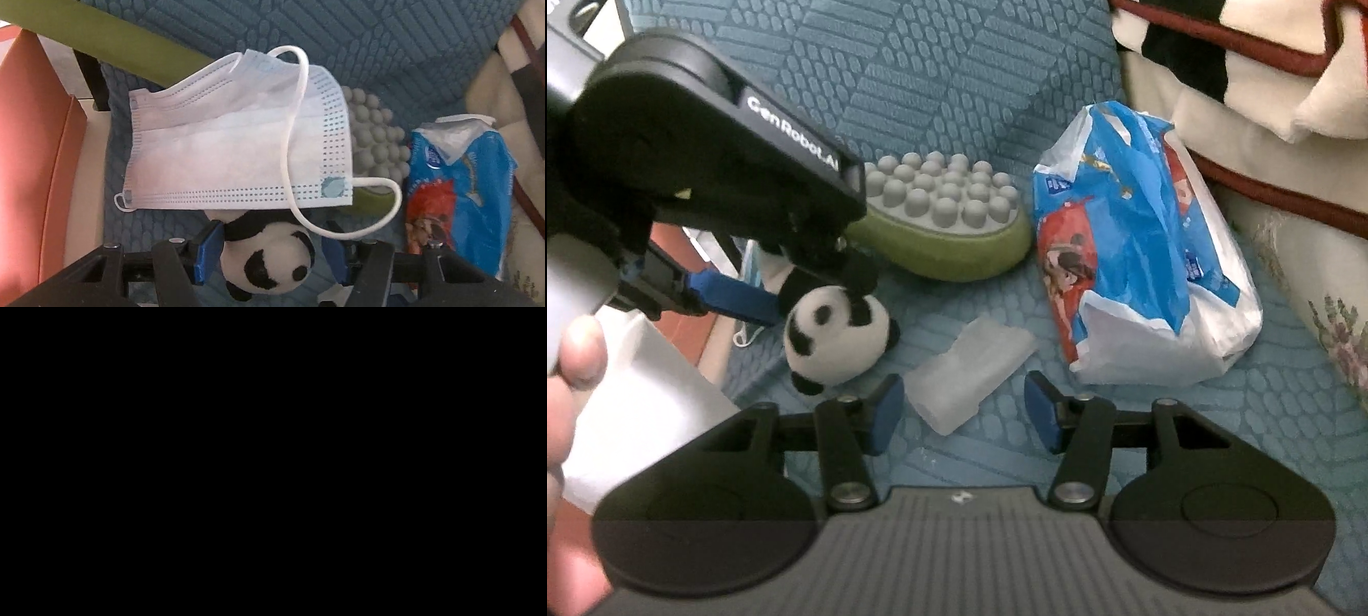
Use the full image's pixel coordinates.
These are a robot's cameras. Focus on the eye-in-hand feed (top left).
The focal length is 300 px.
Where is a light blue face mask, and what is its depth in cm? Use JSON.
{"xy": [235, 155], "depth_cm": 14.2}
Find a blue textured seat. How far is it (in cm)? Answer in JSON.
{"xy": [314, 7], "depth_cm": 18.9}
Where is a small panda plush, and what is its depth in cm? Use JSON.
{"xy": [270, 259], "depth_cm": 15.4}
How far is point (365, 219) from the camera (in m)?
0.226
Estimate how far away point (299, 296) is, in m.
0.195
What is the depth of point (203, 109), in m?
0.154
